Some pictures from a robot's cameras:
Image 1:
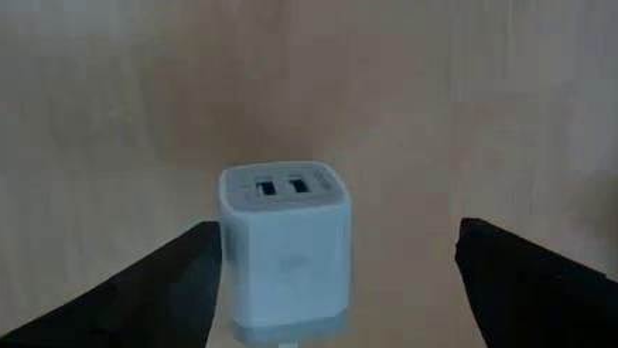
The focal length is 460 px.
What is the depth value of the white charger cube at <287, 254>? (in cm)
11 cm

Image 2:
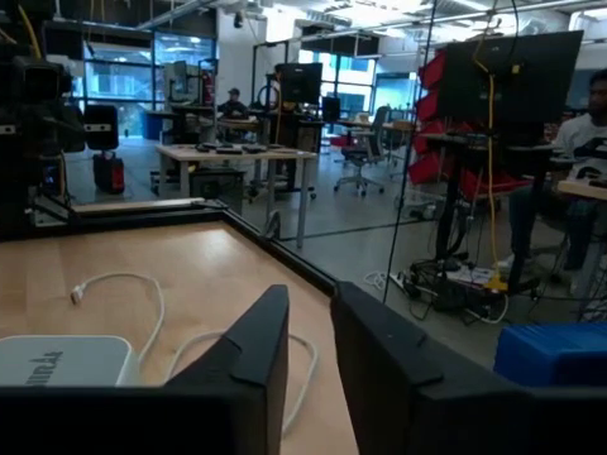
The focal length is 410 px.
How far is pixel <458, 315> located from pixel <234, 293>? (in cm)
238 cm

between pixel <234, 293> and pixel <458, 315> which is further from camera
pixel <458, 315>

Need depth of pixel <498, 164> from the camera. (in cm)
241 cm

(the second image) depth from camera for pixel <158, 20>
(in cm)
495 cm

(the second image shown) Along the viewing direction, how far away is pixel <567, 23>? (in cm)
544 cm

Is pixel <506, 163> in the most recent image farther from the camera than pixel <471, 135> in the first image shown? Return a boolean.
true

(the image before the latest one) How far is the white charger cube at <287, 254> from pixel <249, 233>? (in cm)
1 cm

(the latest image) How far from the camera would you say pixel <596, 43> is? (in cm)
532 cm

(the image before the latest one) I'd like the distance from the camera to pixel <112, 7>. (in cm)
11 cm

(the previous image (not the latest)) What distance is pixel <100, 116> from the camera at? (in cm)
12 cm

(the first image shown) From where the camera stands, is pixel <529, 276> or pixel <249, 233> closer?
pixel <529, 276>

